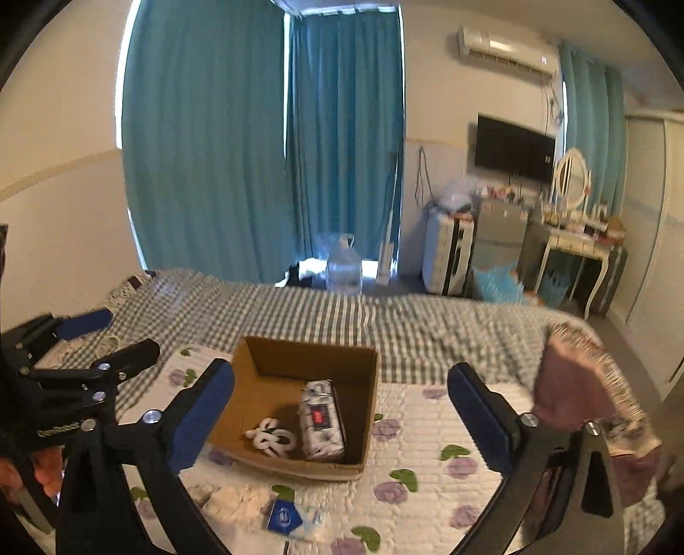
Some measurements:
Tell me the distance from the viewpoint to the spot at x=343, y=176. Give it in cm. roughly 203 cm
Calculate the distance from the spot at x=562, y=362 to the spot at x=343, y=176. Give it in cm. roughly 200 cm
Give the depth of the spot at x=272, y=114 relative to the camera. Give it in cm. roughly 158 cm
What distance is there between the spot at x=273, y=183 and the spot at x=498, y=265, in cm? roughly 173 cm
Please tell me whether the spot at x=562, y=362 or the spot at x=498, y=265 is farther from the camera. the spot at x=498, y=265
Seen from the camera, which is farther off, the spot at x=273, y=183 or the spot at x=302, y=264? the spot at x=302, y=264
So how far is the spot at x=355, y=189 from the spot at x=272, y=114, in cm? roughly 91 cm
